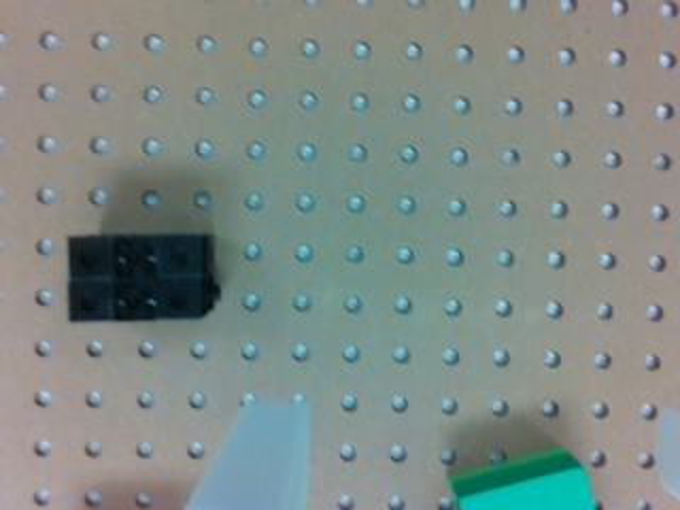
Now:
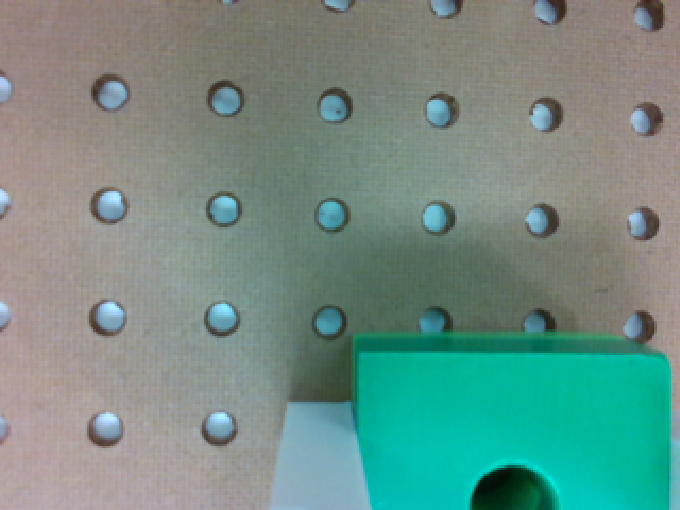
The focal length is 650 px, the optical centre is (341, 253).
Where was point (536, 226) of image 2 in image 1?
[548, 410]
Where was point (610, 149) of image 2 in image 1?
[584, 375]
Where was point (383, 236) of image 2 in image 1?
[473, 416]
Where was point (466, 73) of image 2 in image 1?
[513, 340]
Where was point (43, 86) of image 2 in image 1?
[322, 351]
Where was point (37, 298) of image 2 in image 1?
[318, 444]
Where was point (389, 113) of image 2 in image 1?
[476, 359]
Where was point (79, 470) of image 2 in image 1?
out of view
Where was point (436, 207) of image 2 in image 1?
[499, 401]
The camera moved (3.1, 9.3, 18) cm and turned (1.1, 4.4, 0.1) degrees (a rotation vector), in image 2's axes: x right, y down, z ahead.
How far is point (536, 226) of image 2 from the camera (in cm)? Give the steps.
In image 1: (548, 410)
Lens distortion: small
With the camera's turn undone = (548, 410) rotated by (-1.1, -4.4, -0.1) degrees = (495, 419)
Disparity in y = 419 - 226 = 193 px
Pixels from centre = 419 - 253 = 166 px
Depth = (focal length * move down - pixels from centre * move ahead) / disparity = (650 * 9.3 - 166 * 18) / 193 = (6045 - 2988) / 193 = 3057 / 193 = 15.8 cm
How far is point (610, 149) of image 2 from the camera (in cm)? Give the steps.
In image 1: (584, 375)
Lens distortion: small
With the camera's turn undone = (584, 375) rotated by (-1.1, -4.4, -0.1) degrees = (530, 384)
Disparity in y = 384 - 149 = 235 px
Pixels from centre = 384 - 253 = 131 px
Depth = (focal length * move down - pixels from centre * move ahead) / disparity = (650 * 9.3 - 131 * 18) / 235 = (6045 - 2358) / 235 = 3687 / 235 = 15.7 cm
